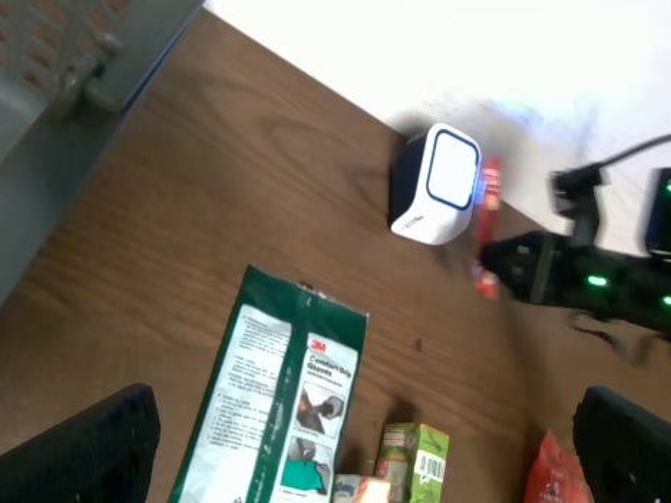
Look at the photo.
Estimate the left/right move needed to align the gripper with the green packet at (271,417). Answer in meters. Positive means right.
-0.078
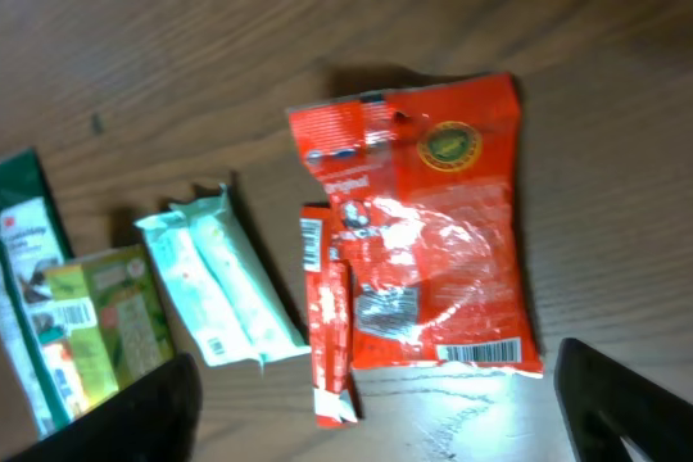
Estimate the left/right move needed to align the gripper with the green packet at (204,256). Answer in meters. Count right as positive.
-0.107
